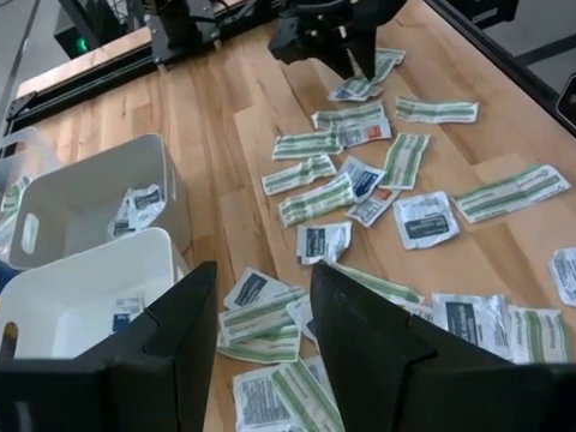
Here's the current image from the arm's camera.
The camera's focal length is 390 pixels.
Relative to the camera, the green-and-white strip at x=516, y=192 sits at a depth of 0.358 m.
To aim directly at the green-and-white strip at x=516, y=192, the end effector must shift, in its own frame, down.
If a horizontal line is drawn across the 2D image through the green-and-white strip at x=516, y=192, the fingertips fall below it.
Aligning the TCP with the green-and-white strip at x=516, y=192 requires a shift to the right.
